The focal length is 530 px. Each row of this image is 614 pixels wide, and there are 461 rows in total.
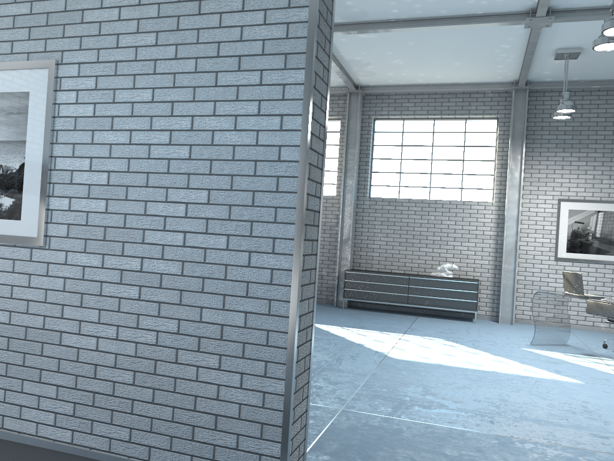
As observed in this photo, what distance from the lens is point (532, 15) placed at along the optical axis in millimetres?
6170

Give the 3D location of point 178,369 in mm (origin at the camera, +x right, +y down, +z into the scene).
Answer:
(-629, 682, 2613)

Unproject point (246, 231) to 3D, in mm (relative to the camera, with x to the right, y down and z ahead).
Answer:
(-286, 4, 2523)

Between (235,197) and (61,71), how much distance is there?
1.26 m

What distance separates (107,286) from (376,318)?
6179mm

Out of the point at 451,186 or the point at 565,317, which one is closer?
the point at 565,317

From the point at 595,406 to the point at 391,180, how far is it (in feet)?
19.7

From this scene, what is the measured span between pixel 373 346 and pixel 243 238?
4101 millimetres

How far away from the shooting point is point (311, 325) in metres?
2.68

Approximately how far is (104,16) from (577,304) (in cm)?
835

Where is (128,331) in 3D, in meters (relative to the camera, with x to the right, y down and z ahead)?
(-0.91, 0.51, 2.71)

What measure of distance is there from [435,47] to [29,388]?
6.64m

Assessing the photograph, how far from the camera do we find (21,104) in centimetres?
294

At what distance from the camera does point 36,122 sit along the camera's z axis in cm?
291

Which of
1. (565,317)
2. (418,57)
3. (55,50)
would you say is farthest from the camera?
(418,57)

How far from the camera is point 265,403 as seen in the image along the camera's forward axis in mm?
2470

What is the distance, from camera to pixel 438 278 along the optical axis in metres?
8.81

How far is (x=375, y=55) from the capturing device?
26.2 ft

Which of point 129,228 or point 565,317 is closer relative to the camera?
point 129,228

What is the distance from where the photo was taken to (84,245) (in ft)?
9.20

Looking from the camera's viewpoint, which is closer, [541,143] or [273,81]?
[273,81]

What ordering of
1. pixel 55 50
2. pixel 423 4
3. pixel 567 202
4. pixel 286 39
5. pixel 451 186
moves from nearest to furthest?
pixel 286 39
pixel 55 50
pixel 423 4
pixel 567 202
pixel 451 186

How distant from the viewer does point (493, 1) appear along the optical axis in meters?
5.97
